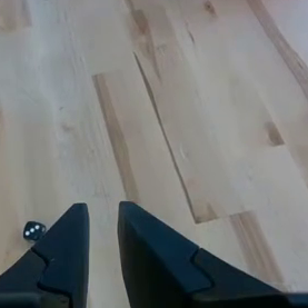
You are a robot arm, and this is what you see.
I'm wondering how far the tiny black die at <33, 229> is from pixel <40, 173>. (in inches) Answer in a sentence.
The direct distance between pixel <40, 173> and the tiny black die at <33, 229> works out to 1.9 in.
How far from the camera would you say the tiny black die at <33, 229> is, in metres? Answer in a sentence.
Looking through the camera, the tiny black die at <33, 229> is about 0.264 m away.
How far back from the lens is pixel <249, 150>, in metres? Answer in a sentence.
Pixel <249, 150> appears at a camera distance of 0.309 m.
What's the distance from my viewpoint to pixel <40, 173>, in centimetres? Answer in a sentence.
From the lens, pixel <40, 173> is about 29.0 cm away.
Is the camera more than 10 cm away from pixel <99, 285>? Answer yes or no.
Yes
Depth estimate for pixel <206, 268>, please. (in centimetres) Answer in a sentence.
Measured from the camera, pixel <206, 268> is 6.9 cm away.
